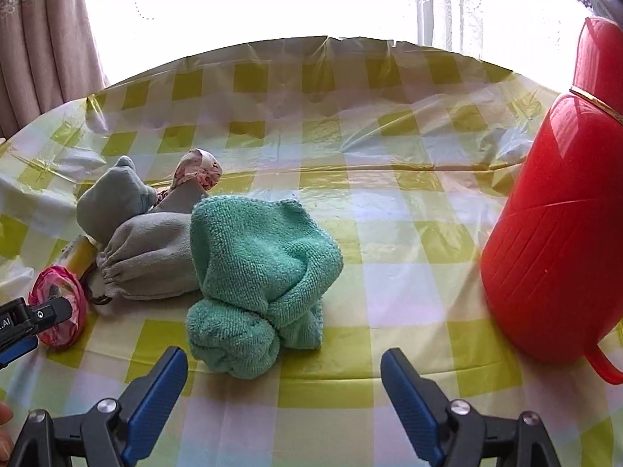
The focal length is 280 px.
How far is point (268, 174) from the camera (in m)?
0.321
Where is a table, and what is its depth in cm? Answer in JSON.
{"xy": [325, 445], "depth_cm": 13.0}
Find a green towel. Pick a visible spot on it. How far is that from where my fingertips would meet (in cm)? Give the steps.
Where the fingertips would meet: pixel (287, 351), depth ≈ 12.9 cm
Green towel: pixel (262, 283), depth ≈ 13.9 cm
Ahead = object depth - fingertip depth = 13.9 - 12.9 = 1.0 cm
Right of the fingertips ≈ -1.2 cm
Down from the fingertips ≈ -3.2 cm
Straight-line distance = √(ahead² + right² + down²) = √(1.0² + (-1.2)² + (-3.2)²) = 3.6 cm
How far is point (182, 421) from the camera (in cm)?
14.6
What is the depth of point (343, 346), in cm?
16.9
